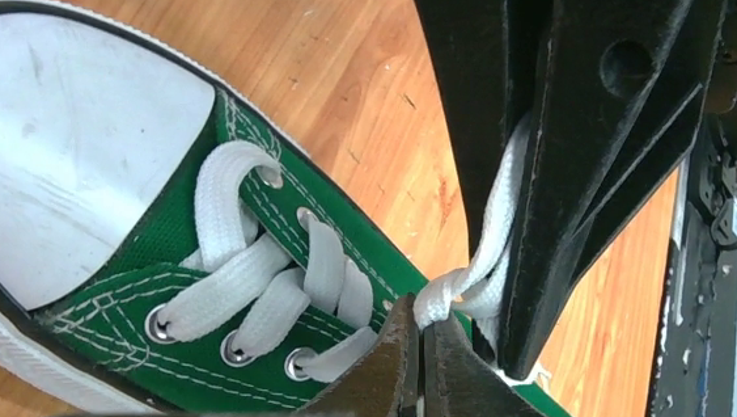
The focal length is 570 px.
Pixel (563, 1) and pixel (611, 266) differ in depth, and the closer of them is pixel (563, 1).
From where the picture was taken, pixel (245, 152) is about 15 cm away.
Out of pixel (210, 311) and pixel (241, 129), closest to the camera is pixel (210, 311).
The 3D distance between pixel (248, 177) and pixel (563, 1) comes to 9 cm.
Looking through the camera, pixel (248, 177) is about 15 cm away.
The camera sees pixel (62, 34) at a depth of 13 cm.
